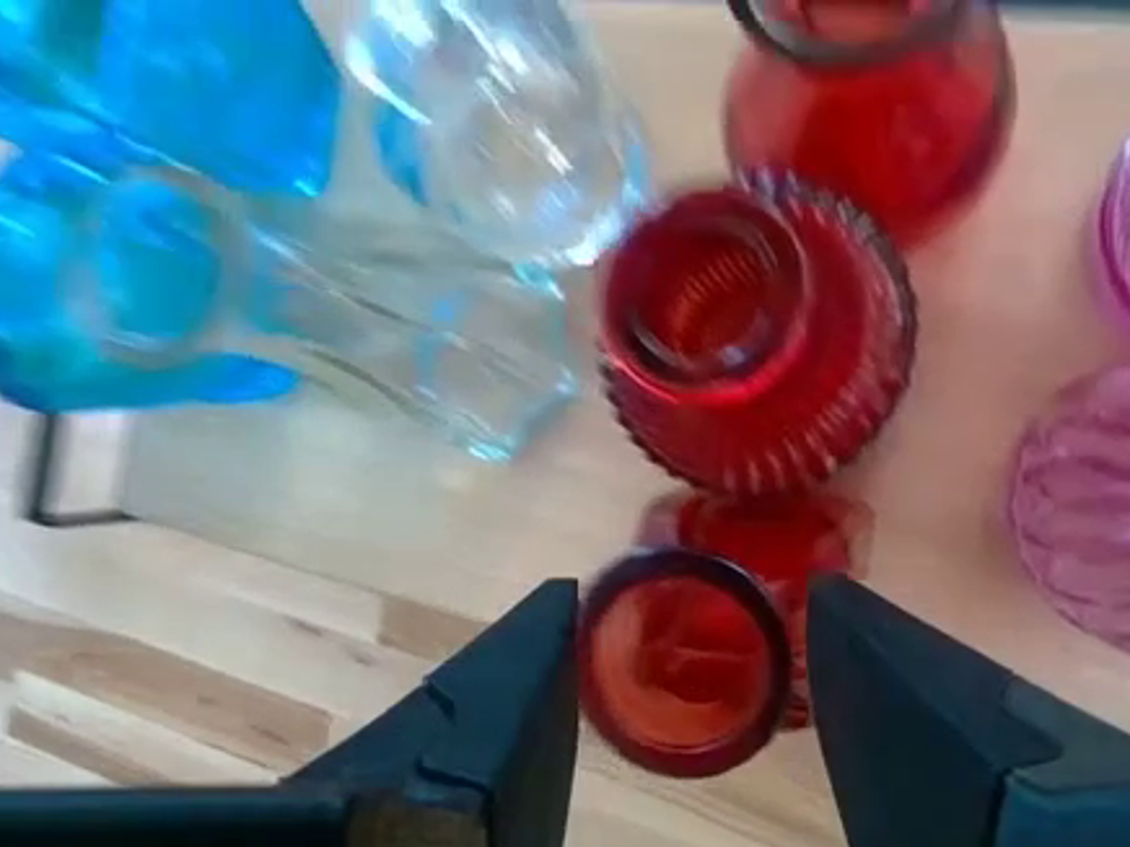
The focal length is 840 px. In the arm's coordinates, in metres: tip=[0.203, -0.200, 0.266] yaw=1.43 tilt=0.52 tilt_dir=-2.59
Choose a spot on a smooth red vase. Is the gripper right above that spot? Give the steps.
Smooth red vase: at (693, 607)
Where the gripper would land: (731, 590)
Offset right in the picture ≈ -0.006 m
Offset up in the picture ≈ -0.003 m
Picture right, in the arm's axes = (cos(yaw), sin(yaw)) = (cos(1.43), sin(1.43)) = (0.140, 0.990)
Picture up, in the arm's axes = (-sin(yaw), cos(yaw)) = (-0.990, 0.140)
Move = offset right × picture right + offset up × picture up = -0.006 × (0.140, 0.990) + (-0.003) × (-0.990, 0.140) = (0.002, -0.006) m
New position = tip + move = (0.203, -0.200) + (0.002, -0.006) = (0.205, -0.206) m
Length of the move = √(0.002² + (-0.006)²) = 0.006 m
Lined up (within 0.02 m)? 0.006 < 0.02, so yes
